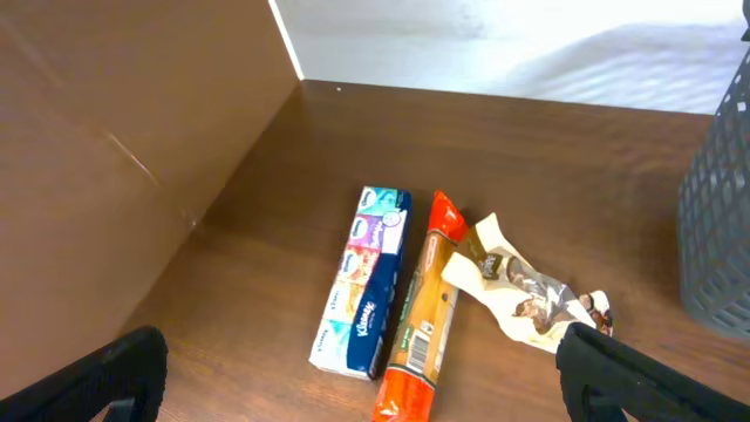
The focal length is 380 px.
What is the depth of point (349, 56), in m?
0.80
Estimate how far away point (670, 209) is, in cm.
53.3
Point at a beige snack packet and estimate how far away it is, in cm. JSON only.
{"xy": [534, 305], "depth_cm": 45.8}
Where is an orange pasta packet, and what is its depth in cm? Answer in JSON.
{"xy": [407, 388], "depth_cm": 40.6}
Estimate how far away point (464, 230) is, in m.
0.53
